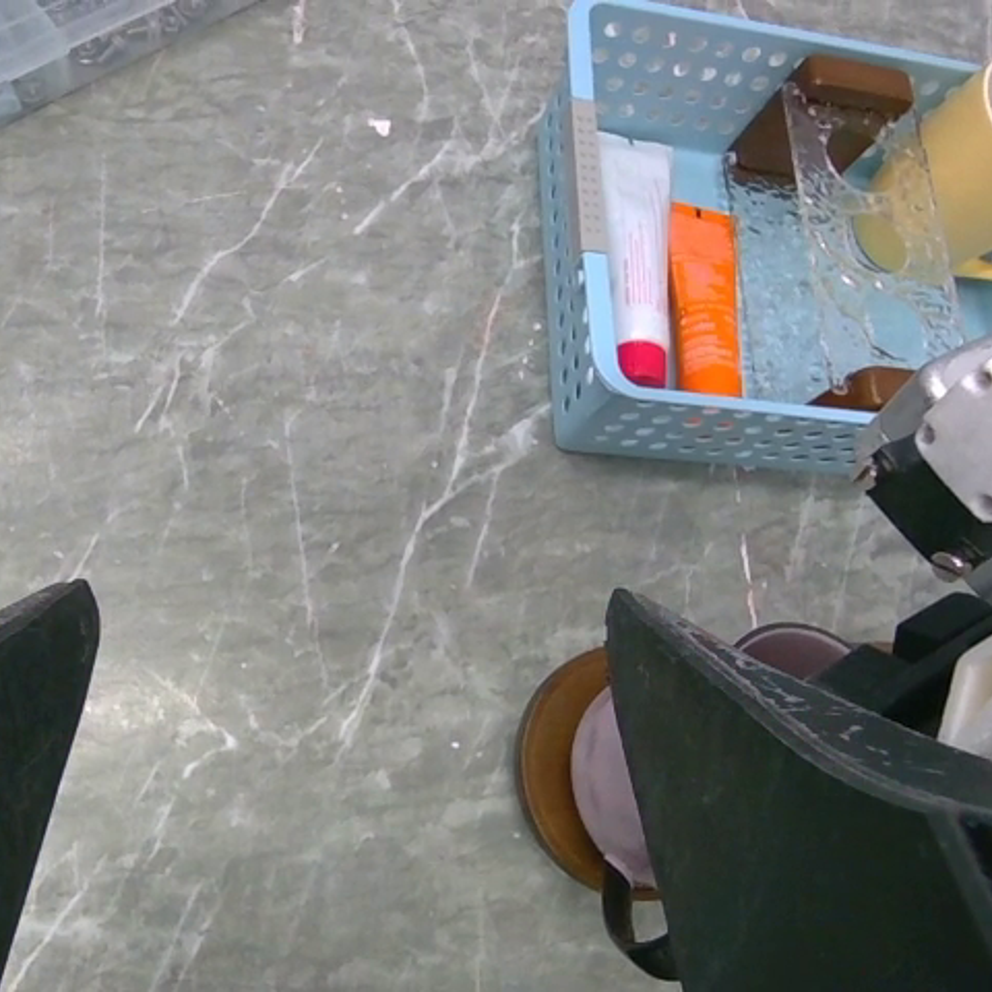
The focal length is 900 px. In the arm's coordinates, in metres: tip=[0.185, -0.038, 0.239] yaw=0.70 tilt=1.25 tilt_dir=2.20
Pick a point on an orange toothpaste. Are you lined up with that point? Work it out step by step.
Orange toothpaste: pixel (699, 246)
Where the gripper would land if lowered straight down: (241, 735)
Error right in the picture ≈ 0.220 m
Error up in the picture ≈ 0.254 m
Picture right, in the arm's axes = (cos(yaw), sin(yaw)) = (cos(0.70), sin(0.70)) = (0.765, 0.644)
Picture up, in the arm's axes = (-sin(yaw), cos(yaw)) = (-0.644, 0.765)
Move = error right * picture right + error up * picture up = 0.220 * (0.765, 0.644) + 0.254 * (-0.644, 0.765) = (0.005, 0.336) m
Target = tip + move = (0.185, -0.038) + (0.005, 0.336) = (0.190, 0.298) m
Length of the move = sqrt(0.005^2 + 0.336^2) = 0.336 m
Lined up (within 0.02 m)? 0.336 >= 0.02, so no
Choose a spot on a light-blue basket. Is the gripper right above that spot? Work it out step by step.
Light-blue basket: pixel (674, 71)
Where the gripper would land if lowered straight down: (241, 735)
Error right in the picture ≈ 0.193 m
Error up in the picture ≈ 0.329 m
Picture right, in the arm's axes = (cos(yaw), sin(yaw)) = (cos(0.70), sin(0.70)) = (0.765, 0.644)
Picture up, in the arm's axes = (-sin(yaw), cos(yaw)) = (-0.644, 0.765)
Move = error right * picture right + error up * picture up = 0.193 * (0.765, 0.644) + 0.329 * (-0.644, 0.765) = (-0.064, 0.376) m
Target = tip + move = (0.185, -0.038) + (-0.064, 0.376) = (0.121, 0.338) m
Length of the move = sqrt((-0.064)^2 + 0.376^2) = 0.381 m
Lined up (within 0.02 m)? 0.381 >= 0.02, so no
